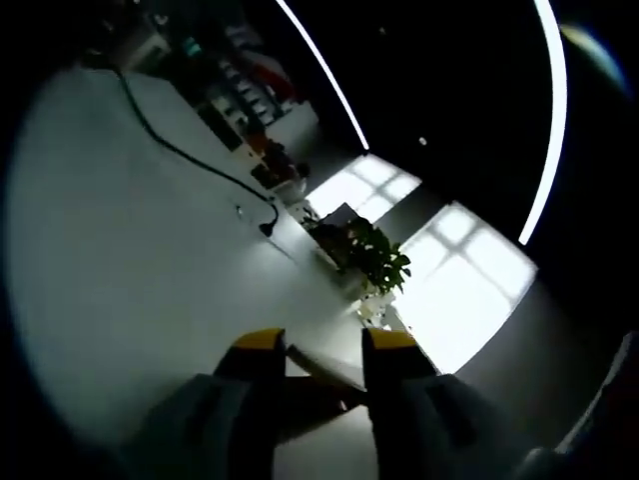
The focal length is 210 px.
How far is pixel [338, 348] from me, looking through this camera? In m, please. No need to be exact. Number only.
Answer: 0.36
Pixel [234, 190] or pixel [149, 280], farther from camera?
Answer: pixel [234, 190]
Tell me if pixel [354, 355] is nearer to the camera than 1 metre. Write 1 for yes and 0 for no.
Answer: 1
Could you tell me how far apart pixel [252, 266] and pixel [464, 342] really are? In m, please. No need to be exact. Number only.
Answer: 2.46
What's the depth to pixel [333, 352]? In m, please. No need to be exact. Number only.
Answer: 0.33
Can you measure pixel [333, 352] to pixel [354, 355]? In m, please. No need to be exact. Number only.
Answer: 0.11
